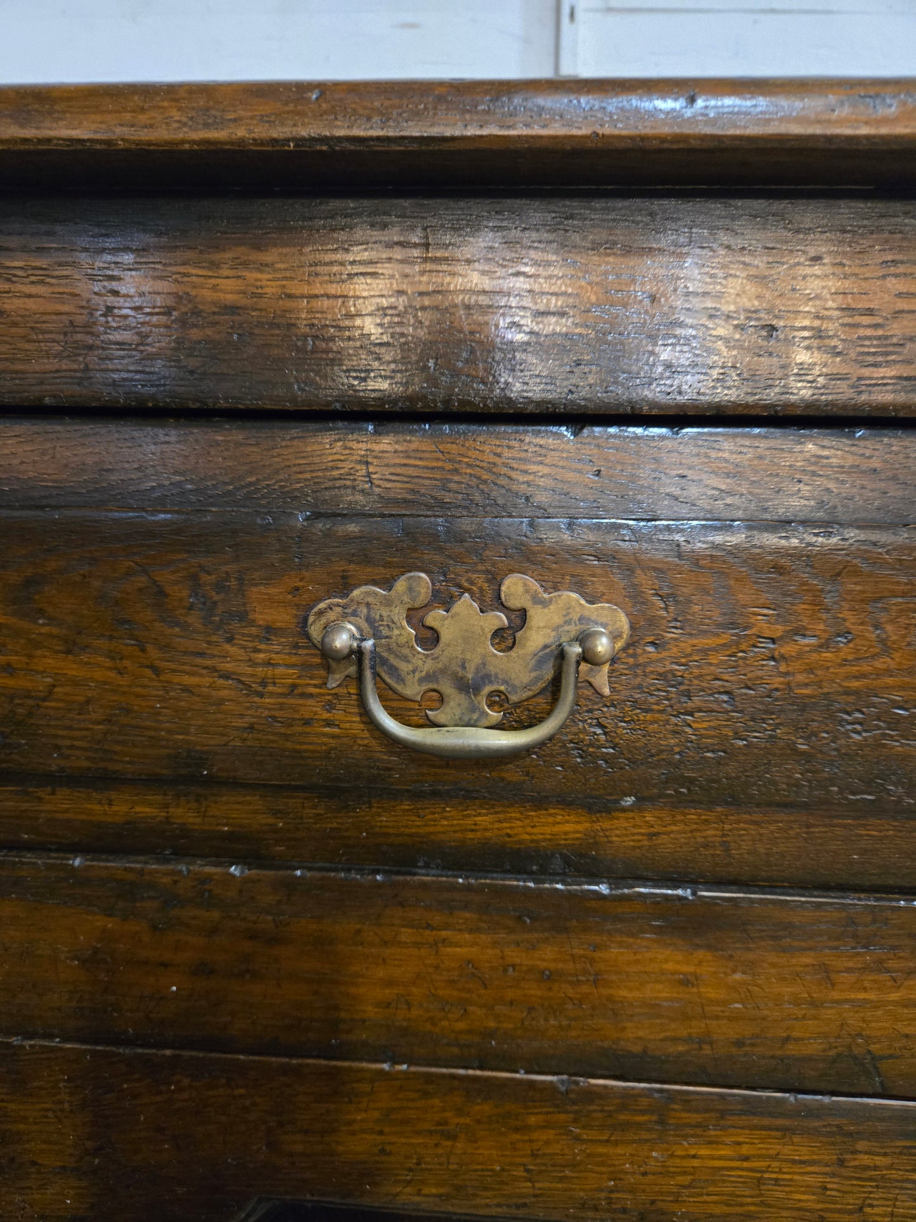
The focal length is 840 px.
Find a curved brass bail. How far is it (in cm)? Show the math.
Pixel: (469, 735)
Edges: (369, 715), (567, 715)
Size in pixels = 567 − 369 = 198 px
Real size ≈ 6.5 cm
Depth = focal length × real size / size in pixels = 840 × 6.5 / 198 = 27.6 cm
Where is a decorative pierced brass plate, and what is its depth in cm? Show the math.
Pixel: (466, 656)
Edges: (310, 639), (611, 659)
Size in pixels = √((611 − 310)² + (659 − 639)²) = 302 px
Real size ≈ 10.1 cm
Depth = focal length × real size / size in pixels = 840 × 10.1 / 302 = 28.1 cm
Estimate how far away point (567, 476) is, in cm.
27.7
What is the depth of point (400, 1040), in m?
0.304
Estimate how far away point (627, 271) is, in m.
0.271
